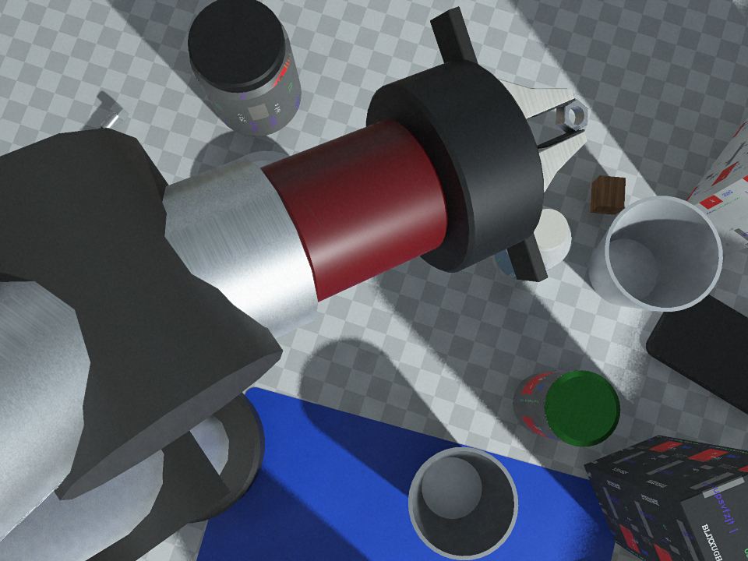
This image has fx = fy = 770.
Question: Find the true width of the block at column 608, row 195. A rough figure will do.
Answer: About 3 cm across.

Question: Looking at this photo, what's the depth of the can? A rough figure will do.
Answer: 53 cm or so.

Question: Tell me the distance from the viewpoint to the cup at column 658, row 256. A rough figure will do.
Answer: 67 cm, roughly.

